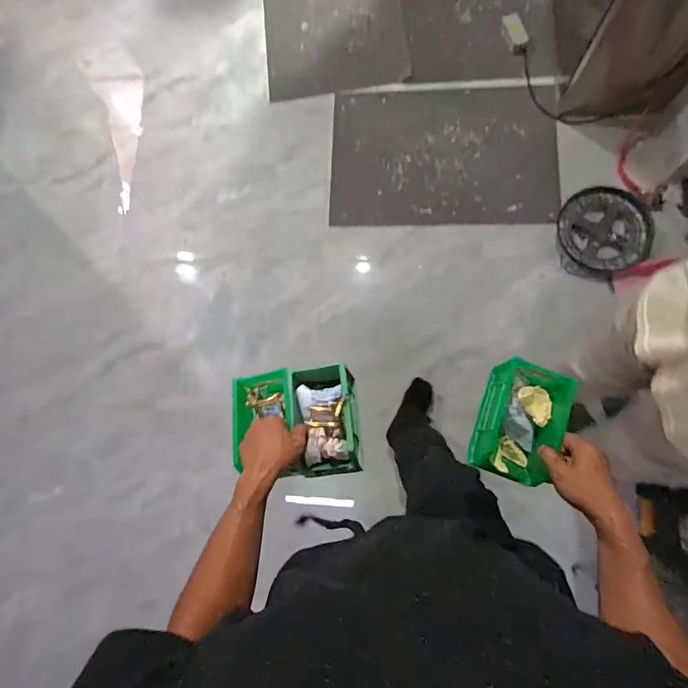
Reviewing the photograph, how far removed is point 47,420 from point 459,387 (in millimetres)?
1441

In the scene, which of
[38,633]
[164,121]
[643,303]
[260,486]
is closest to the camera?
[260,486]

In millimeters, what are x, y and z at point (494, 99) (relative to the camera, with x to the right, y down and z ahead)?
(580, -938, 1616)

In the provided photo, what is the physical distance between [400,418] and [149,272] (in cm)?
111.2

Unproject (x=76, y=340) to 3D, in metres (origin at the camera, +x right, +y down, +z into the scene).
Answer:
(-0.985, -0.014, 1.549)

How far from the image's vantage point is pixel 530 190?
1567mm

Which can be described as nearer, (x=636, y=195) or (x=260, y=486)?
(x=260, y=486)

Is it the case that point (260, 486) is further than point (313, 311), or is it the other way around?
point (313, 311)

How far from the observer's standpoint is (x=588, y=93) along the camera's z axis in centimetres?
163.1

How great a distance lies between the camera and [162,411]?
1.518m

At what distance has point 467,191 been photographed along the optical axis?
5.259 ft

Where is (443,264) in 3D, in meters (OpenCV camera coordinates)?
(0.349, -0.280, 1.478)

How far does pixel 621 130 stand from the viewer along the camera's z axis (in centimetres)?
159.8

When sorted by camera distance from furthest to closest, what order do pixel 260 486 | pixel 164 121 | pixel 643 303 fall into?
1. pixel 164 121
2. pixel 643 303
3. pixel 260 486

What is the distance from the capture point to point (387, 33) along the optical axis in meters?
1.713

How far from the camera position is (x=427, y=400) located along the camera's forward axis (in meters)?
1.387

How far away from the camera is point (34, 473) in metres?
1.467

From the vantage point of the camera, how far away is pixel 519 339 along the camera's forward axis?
141.6cm

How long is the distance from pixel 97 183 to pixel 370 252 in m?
1.166

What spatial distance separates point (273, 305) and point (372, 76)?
102.2cm

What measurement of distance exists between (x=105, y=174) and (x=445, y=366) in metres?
1.529

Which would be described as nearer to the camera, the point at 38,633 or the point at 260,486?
the point at 260,486

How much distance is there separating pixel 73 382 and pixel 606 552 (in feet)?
5.457
